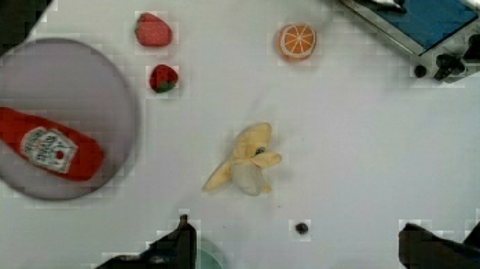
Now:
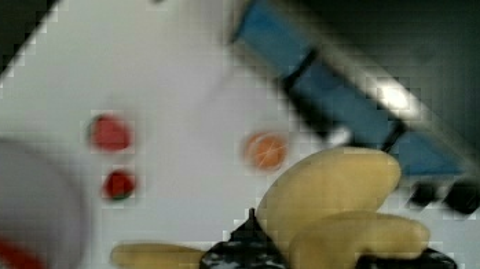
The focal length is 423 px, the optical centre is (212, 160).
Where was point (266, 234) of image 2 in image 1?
on the gripper
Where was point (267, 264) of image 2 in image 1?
on the gripper
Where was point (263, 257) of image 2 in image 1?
on the gripper
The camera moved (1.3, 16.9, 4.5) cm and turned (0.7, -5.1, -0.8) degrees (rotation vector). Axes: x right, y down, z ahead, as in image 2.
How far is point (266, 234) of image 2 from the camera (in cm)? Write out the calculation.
In image 1: it moves with the camera, so can't triangulate
Depth by eye ≈ 15.1 cm
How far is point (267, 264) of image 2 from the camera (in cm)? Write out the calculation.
In image 1: it moves with the camera, so can't triangulate
Depth by eye ≈ 12.4 cm
